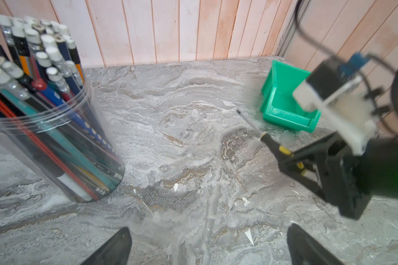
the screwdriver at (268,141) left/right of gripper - Right
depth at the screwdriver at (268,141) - 263 mm
